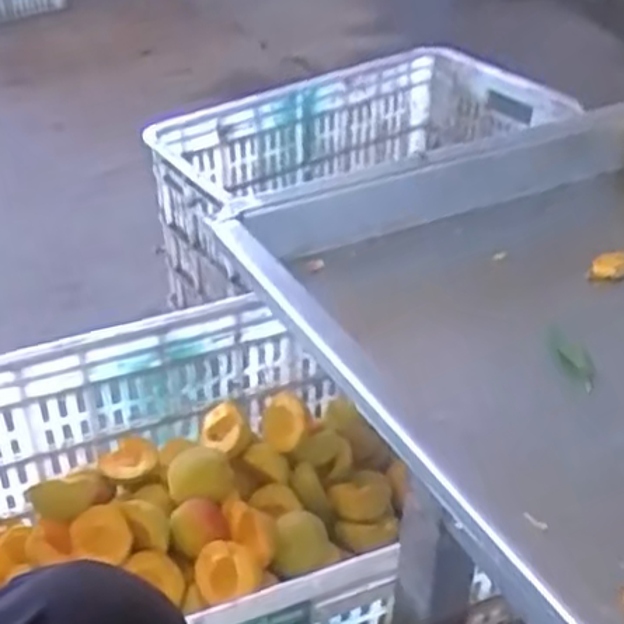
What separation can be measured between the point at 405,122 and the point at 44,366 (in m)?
0.85

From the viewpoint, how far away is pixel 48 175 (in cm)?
148.2

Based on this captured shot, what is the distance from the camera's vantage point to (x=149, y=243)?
143.5 centimetres

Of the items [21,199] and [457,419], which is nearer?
[457,419]

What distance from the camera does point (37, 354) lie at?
779 millimetres

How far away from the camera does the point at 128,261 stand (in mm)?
1413

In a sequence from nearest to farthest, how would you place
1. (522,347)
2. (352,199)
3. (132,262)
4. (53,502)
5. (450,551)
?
(450,551) → (522,347) → (352,199) → (53,502) → (132,262)

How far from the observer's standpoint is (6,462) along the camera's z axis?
0.83 metres

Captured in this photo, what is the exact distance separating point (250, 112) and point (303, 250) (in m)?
0.64

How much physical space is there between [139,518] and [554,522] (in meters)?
0.41

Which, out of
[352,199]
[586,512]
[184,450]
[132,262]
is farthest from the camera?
[132,262]

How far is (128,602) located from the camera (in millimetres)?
425

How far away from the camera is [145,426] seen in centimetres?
88.4

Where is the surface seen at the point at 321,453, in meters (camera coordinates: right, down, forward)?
(0.010, 0.145, 0.903)

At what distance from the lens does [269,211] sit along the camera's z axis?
0.66m

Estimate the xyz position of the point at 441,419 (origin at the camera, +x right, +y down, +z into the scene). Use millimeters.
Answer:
(80, 68, 559)

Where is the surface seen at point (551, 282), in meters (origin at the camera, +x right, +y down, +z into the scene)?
(0.178, -0.021, 0.685)

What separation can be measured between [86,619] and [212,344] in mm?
464

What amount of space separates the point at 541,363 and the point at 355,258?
168 mm

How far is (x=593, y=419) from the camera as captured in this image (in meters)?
0.56

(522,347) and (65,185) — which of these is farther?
(65,185)

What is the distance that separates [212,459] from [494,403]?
357mm

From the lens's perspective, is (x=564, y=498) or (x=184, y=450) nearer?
(x=564, y=498)
